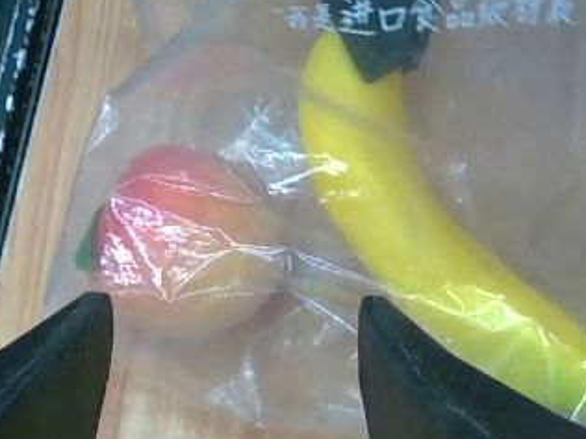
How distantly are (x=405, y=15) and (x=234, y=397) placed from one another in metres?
0.169

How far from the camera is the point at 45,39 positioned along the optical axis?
34.8cm

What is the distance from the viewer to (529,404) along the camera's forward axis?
0.092m

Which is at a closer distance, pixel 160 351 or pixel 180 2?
pixel 160 351

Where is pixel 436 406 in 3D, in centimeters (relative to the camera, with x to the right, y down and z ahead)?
(1.8, 2.3, 9.0)

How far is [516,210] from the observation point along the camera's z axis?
29.9 centimetres

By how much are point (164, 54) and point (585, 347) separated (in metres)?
0.221

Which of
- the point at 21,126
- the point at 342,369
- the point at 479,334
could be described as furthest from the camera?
the point at 21,126

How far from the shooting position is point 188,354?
12.02 inches

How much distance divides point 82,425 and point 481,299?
0.140 metres

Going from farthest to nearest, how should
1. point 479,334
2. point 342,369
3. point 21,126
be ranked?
point 21,126 > point 342,369 > point 479,334

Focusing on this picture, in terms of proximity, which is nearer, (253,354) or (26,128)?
(253,354)

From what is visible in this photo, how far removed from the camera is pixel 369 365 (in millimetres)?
138

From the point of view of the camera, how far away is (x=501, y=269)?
235mm

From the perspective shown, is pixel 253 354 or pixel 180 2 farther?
pixel 180 2

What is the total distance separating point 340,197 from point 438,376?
14.7 cm

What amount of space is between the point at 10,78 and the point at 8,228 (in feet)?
0.246

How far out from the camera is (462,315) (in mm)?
226

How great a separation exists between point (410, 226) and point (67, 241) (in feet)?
0.533

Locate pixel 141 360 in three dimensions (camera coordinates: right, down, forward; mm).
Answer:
(-65, 60, 306)

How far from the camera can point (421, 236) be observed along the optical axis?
23.6 cm

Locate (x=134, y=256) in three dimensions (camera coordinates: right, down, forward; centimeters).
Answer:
(-5.8, 1.4, 26.4)

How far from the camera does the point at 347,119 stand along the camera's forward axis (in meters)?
0.244
